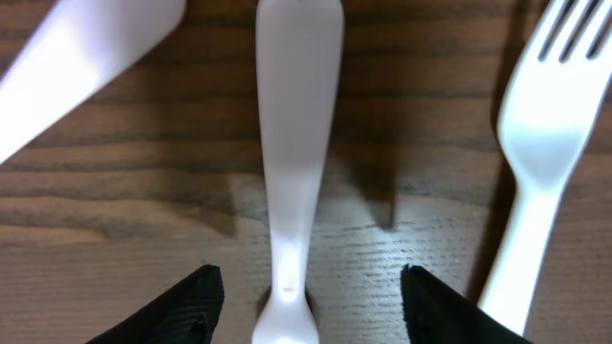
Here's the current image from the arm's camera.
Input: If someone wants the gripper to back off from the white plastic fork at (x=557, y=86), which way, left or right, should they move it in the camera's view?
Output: left
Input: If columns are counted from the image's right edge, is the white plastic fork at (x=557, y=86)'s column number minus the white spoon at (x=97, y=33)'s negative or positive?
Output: negative
